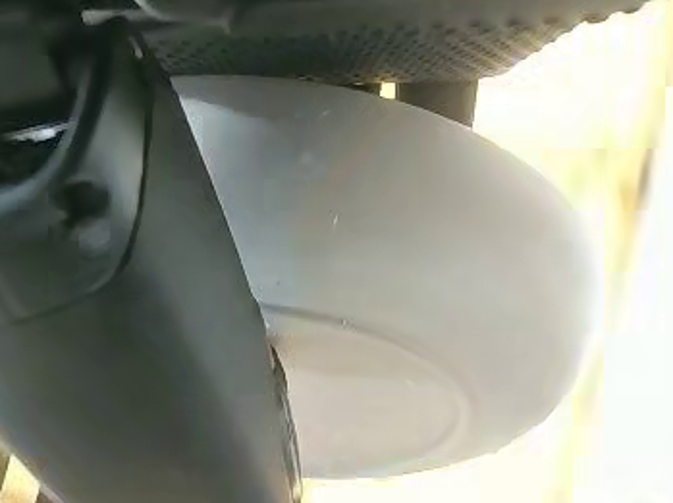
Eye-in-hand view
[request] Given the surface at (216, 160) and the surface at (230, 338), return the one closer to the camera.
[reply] It looks like the surface at (230, 338) is nearer.
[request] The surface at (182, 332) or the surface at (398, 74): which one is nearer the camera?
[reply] The surface at (182, 332), I think.
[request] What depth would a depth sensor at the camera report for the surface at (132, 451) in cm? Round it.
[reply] Roughly 8 cm.
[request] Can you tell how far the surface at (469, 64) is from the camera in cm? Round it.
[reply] Its depth is about 9 cm.
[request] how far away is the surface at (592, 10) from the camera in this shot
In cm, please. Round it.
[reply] Its depth is about 7 cm.
